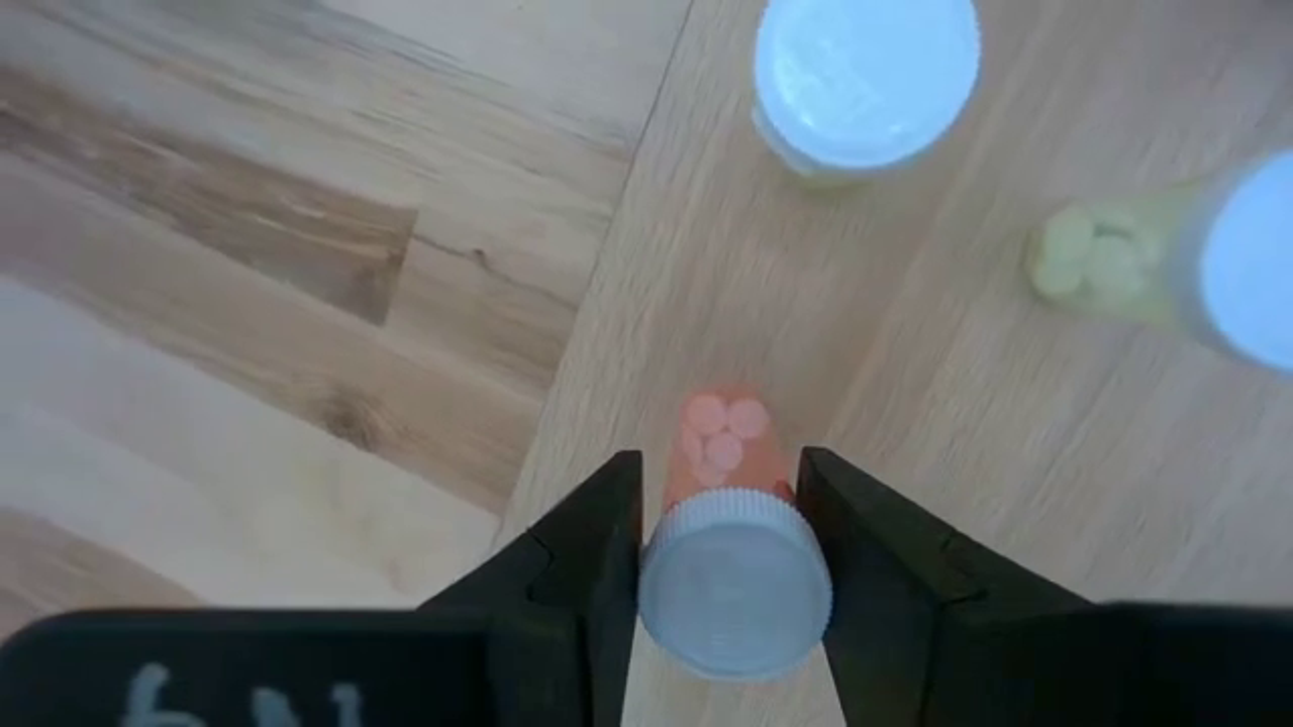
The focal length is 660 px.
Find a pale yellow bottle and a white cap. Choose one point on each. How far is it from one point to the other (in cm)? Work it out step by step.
Pale yellow bottle: pixel (1168, 259), depth ≈ 8.2 cm
White cap: pixel (734, 588), depth ≈ 8.6 cm
Gap in the image plane ≈ 7.0 cm
Depth gap = 8.6 − 8.2 = 0.4 cm
Distance = √(gap in the image plane² + depth gap²) = √(7.0² + 0.4²) = 7.0 cm
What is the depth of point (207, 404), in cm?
23.3
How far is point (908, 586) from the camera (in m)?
0.067
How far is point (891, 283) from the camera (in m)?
0.138
